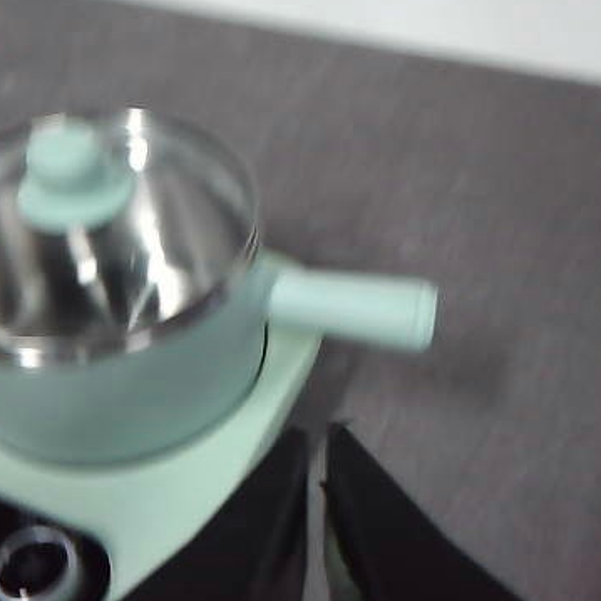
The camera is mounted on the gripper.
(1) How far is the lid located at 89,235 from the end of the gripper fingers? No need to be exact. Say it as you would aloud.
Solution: Two hundred fifty-one millimetres.
